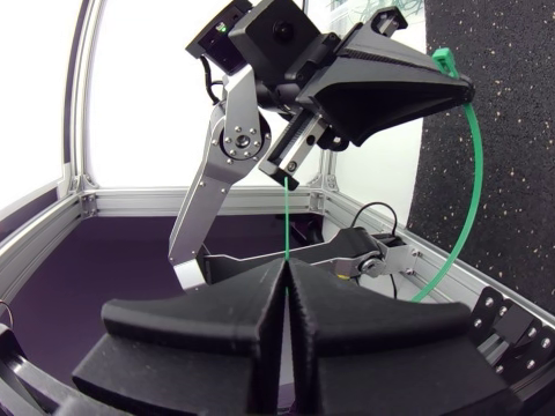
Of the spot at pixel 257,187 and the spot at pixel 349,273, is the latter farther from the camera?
No.
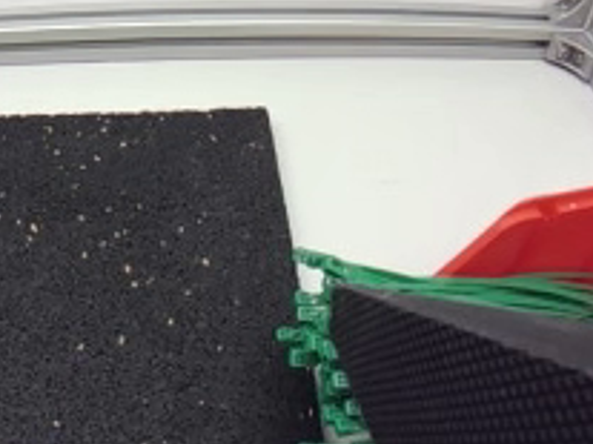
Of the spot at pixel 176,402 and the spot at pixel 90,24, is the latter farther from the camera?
Yes.
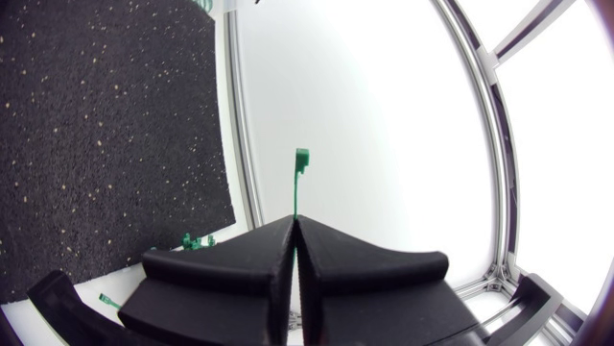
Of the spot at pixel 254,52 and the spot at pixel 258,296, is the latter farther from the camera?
No.
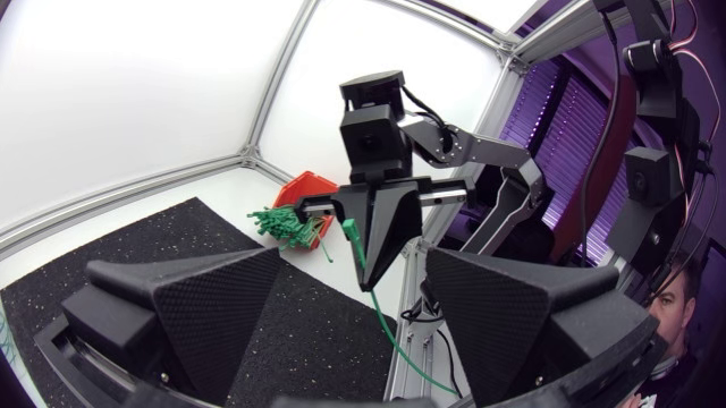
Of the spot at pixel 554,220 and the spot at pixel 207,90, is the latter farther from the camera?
No.
